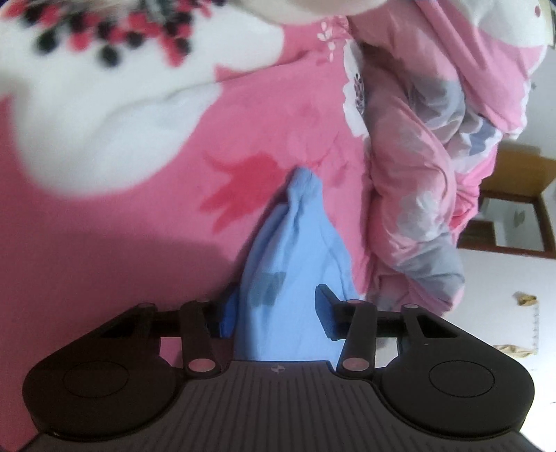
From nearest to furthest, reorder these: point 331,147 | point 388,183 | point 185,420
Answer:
point 185,420, point 331,147, point 388,183

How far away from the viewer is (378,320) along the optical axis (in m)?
0.092

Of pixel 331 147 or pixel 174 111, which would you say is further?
pixel 331 147

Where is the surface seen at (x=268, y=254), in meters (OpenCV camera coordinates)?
(-0.007, 0.016, 0.159)

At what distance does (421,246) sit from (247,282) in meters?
0.331

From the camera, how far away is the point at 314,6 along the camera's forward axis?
0.413 ft

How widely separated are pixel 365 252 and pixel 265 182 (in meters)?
0.303

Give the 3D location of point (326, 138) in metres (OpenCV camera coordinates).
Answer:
(0.049, -0.093, 0.254)

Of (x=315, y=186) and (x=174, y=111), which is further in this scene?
(x=315, y=186)

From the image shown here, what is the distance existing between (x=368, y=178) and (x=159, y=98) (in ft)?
1.176

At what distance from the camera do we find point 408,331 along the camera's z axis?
0.075m

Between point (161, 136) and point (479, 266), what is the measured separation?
2.199m

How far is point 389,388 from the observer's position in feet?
0.160

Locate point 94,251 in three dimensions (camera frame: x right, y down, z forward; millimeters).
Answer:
(-70, 9, 81)

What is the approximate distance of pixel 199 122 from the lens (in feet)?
0.386

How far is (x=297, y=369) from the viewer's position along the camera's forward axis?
5.8cm

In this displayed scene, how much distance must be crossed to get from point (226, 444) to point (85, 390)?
3.7 cm

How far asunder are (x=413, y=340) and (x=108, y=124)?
131 mm

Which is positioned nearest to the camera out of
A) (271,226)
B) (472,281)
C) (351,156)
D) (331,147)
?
(271,226)

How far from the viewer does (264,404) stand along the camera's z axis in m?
0.047

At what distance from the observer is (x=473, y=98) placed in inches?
12.44

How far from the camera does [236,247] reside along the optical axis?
15.4cm
